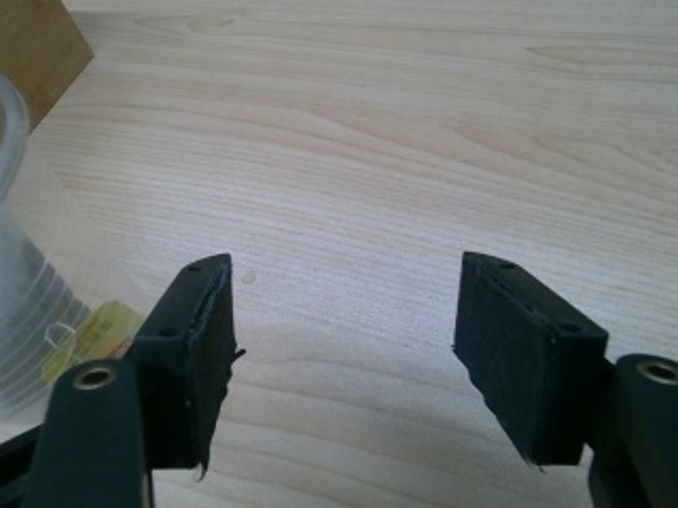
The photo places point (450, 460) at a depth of 0.13 m.
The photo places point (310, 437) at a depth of 0.14 m.
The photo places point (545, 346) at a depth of 0.07 m.
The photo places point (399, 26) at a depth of 0.23 m.
